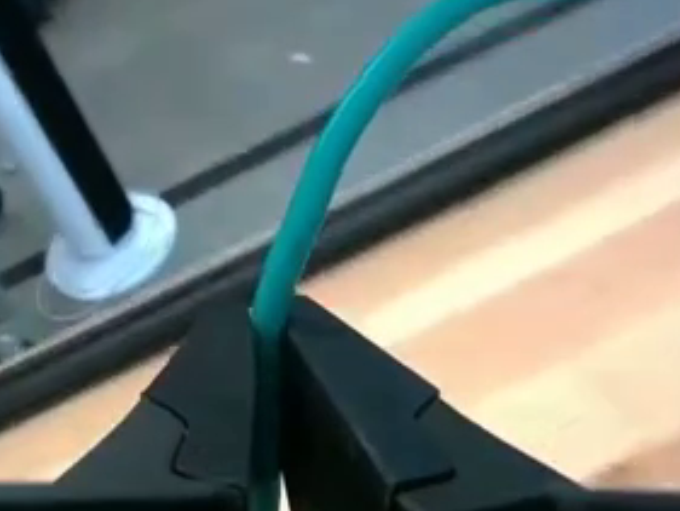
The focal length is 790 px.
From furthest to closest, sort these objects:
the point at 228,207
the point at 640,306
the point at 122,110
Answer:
1. the point at 122,110
2. the point at 228,207
3. the point at 640,306

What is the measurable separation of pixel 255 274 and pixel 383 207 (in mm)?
70

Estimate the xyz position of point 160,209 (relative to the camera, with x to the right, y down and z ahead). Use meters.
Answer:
(-0.386, -0.098, 1.652)

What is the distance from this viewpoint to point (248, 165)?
175.0 cm

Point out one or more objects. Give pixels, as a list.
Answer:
- green cord [364,105]

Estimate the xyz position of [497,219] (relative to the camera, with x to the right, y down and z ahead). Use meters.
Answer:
(0.072, -0.018, 0.392)

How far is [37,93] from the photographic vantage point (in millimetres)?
1302

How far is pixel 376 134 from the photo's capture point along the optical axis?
172.6 cm

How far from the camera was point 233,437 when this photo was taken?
0.067 meters

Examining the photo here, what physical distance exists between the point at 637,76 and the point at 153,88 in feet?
5.940

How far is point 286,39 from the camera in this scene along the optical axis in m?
2.061

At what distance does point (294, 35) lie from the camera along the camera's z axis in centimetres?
207.5

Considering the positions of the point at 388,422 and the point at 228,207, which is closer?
the point at 388,422

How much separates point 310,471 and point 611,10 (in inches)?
75.98

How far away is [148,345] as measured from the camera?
0.376m

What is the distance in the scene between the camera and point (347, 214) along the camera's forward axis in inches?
15.49

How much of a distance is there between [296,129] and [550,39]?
584 mm

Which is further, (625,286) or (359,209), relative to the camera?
(359,209)
